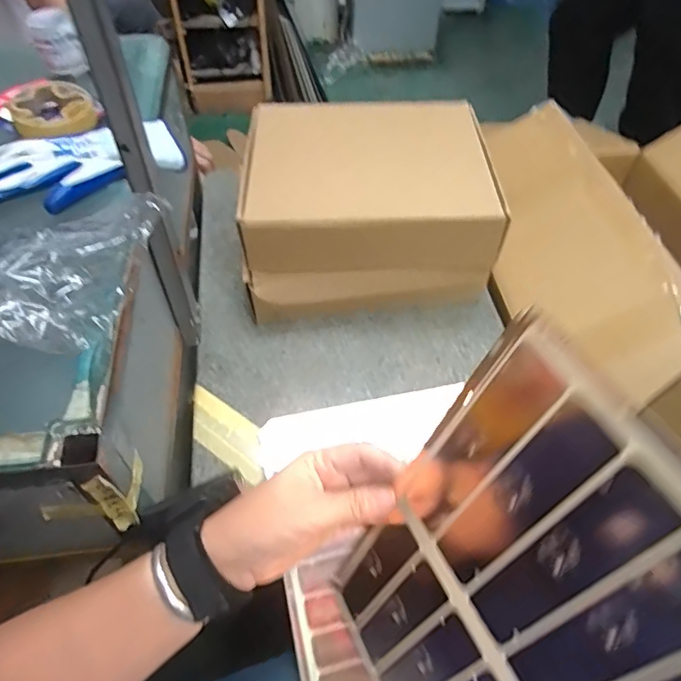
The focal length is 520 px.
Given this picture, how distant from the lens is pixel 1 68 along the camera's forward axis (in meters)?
0.649

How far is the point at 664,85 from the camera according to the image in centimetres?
109.1

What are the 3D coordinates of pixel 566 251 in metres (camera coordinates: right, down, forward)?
(0.311, -0.122, 0.722)

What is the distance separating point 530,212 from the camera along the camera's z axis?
0.754 m

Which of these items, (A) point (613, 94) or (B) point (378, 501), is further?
(A) point (613, 94)

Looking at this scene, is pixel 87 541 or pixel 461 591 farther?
pixel 87 541

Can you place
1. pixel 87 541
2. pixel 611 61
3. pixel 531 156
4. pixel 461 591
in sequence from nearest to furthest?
1. pixel 461 591
2. pixel 87 541
3. pixel 531 156
4. pixel 611 61

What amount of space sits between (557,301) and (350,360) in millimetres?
291

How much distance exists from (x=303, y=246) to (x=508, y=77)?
222.5 cm

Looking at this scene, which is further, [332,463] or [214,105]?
[214,105]

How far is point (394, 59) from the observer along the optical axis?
89.19 inches

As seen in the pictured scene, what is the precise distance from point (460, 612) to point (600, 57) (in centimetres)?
142.3

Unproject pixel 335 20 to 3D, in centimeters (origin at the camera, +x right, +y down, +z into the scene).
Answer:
(-2.0, -139.0, 227.9)

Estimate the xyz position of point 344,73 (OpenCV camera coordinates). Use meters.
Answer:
(0.016, -1.109, 2.181)

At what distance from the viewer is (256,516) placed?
331 millimetres

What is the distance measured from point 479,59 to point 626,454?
97.62 inches

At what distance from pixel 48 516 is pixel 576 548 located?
44.2 cm

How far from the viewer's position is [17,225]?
1.539 ft

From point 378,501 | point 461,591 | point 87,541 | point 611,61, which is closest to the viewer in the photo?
point 461,591

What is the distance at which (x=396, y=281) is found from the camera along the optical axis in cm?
68.6

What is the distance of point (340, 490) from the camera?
34.1 cm

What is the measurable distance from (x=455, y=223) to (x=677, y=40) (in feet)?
2.499

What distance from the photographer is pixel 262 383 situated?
26.10 inches
